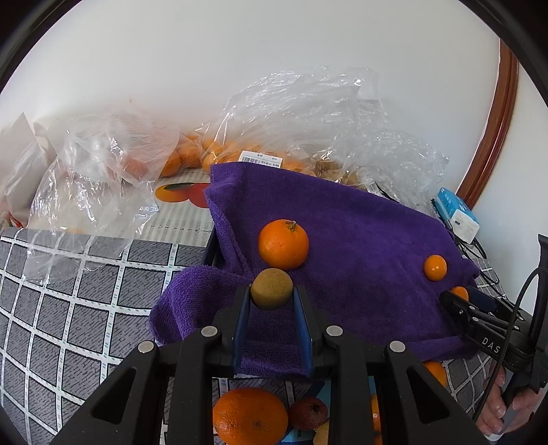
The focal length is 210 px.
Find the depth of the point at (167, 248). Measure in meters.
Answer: 0.162
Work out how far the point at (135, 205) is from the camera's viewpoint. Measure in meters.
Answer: 0.162
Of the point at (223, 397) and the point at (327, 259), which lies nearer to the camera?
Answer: point at (223, 397)
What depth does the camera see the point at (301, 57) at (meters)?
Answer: 0.246
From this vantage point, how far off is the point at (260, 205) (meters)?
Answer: 0.222
